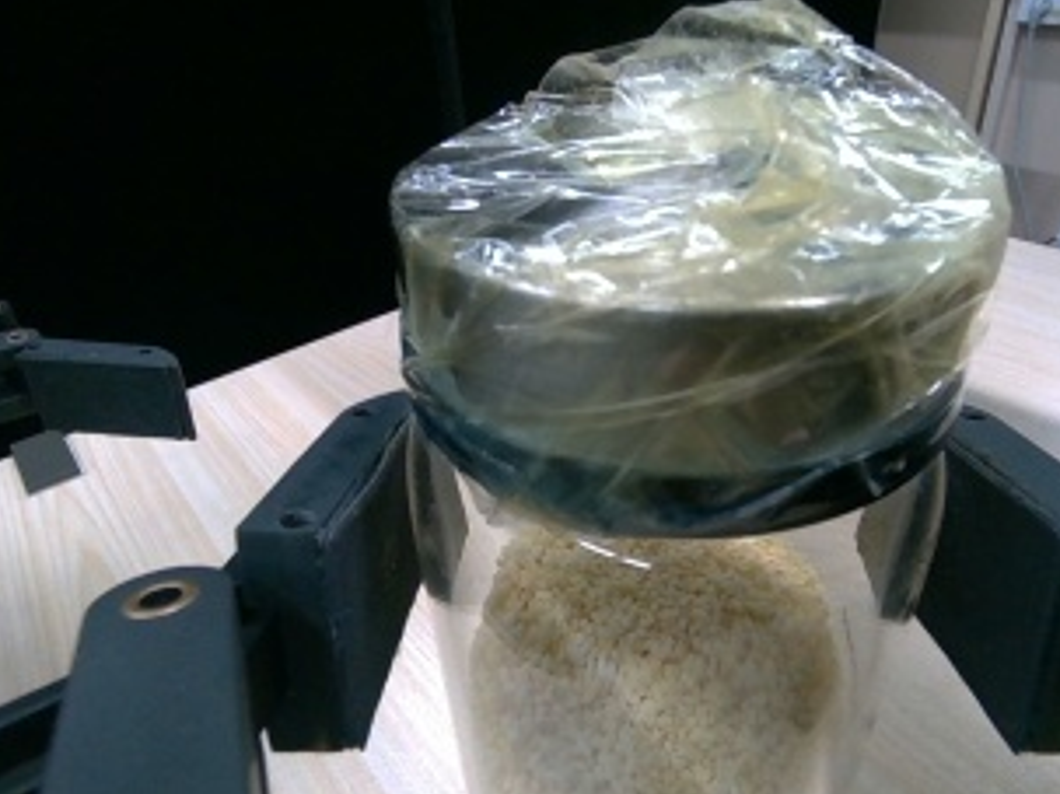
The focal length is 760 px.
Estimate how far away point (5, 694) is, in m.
0.24
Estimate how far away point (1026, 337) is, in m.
0.39
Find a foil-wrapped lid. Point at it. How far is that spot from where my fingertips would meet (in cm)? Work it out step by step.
Where the fingertips would meet: pixel (650, 432), depth ≈ 11.2 cm
Foil-wrapped lid: pixel (701, 239), depth ≈ 4.3 cm
Forward = object depth - fingertip depth = 4.3 - 11.2 = -6.9 cm
Right of the fingertips ≈ -0.3 cm
Down from the fingertips ≈ -1.5 cm
Straight-line distance = sqrt(forward^2 + right^2 + down^2) = sqrt((-6.9)^2 + (-0.3)^2 + (-1.5)^2) = 7.1 cm
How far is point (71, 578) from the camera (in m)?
0.28
